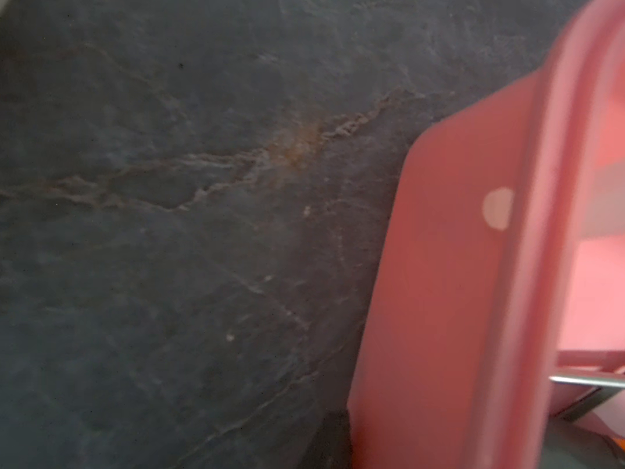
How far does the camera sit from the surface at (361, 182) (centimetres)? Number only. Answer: 10.8
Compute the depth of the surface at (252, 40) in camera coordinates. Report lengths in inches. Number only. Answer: 3.9
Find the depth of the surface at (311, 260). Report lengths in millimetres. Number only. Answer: 106
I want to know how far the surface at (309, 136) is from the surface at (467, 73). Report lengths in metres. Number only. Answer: 0.056
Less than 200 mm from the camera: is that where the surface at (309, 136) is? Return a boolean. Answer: True
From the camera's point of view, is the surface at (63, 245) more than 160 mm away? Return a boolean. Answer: False
